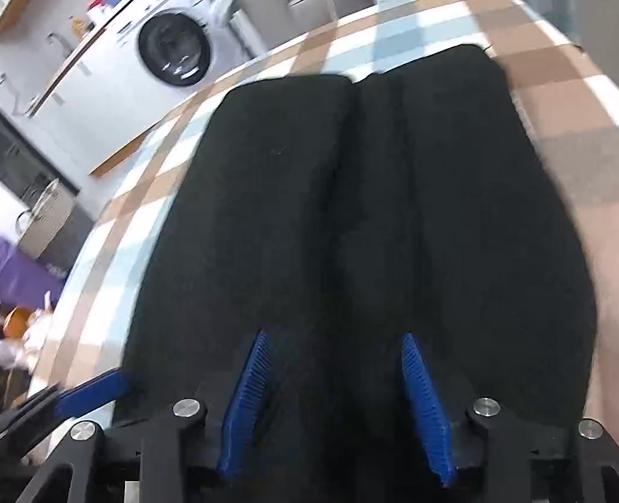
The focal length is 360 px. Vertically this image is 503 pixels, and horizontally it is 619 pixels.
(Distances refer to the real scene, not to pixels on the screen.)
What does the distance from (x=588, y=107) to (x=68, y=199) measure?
1831 mm

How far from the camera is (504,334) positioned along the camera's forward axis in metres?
0.139

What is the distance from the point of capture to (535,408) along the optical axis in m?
0.107

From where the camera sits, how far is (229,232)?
9.01 inches

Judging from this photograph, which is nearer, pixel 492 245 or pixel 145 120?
pixel 492 245

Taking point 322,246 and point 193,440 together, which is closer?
point 193,440

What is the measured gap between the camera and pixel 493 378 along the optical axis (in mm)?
119

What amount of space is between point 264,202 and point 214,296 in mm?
72

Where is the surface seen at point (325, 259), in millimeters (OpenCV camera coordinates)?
(9, 4, 203)

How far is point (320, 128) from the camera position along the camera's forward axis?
0.877 ft

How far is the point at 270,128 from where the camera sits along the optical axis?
11.21 inches

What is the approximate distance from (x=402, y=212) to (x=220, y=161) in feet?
0.507

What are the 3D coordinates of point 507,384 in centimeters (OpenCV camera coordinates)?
(7.5, 5.1, 11.5)

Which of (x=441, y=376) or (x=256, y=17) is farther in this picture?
(x=256, y=17)

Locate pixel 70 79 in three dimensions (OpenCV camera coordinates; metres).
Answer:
(-1.914, -1.336, 2.125)

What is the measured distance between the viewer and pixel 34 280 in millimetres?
1346

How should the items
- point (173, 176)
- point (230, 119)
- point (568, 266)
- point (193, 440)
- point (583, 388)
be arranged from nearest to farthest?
1. point (193, 440)
2. point (583, 388)
3. point (568, 266)
4. point (230, 119)
5. point (173, 176)

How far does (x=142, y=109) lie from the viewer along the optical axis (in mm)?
2329

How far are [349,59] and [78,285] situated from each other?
50.0 cm

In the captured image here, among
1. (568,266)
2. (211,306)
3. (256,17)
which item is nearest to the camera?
(568,266)

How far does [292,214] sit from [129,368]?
0.147 m

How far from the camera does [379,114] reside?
272 millimetres

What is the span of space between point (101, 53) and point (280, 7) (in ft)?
4.588
